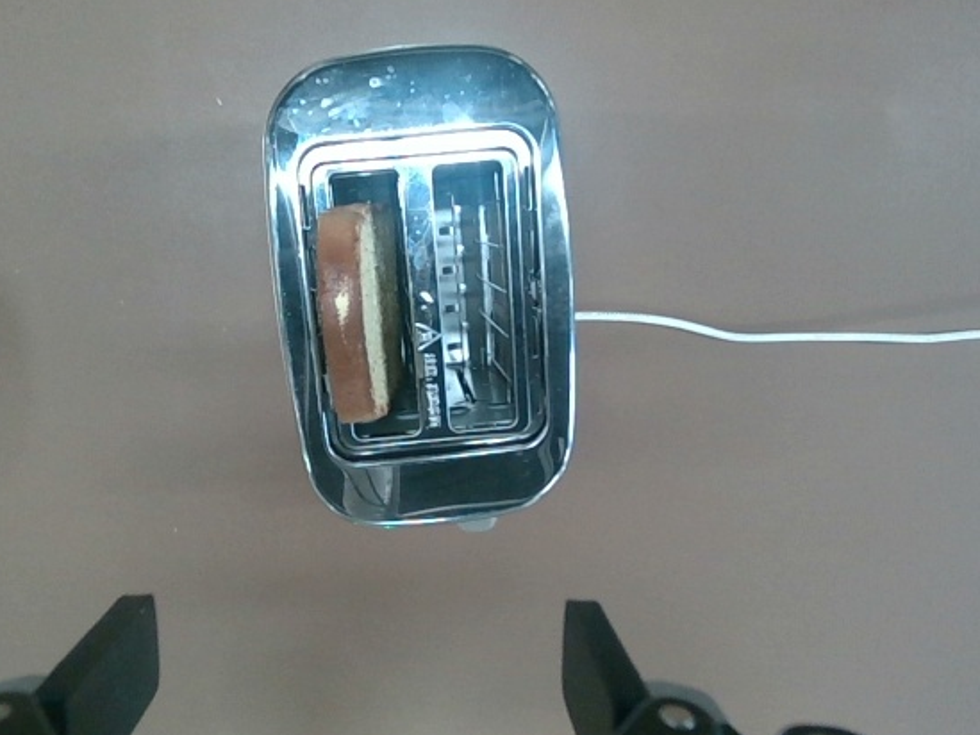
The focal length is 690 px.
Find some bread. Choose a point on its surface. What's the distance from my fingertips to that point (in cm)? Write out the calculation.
Where the fingertips would meet: pixel (367, 616), depth ≈ 16.4 cm
Bread: pixel (359, 307), depth ≈ 30.6 cm
Ahead = object depth - fingertip depth = 30.6 - 16.4 = 14.2 cm
Right of the fingertips ≈ -1.3 cm
Down from the fingertips ≈ -8.5 cm
Total distance = sqrt(ahead^2 + right^2 + down^2) = sqrt(14.2^2 + (-1.3)^2 + (-8.5)^2) = 16.6 cm
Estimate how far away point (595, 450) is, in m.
0.569
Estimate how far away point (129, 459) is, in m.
0.554
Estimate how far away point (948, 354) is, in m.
0.565
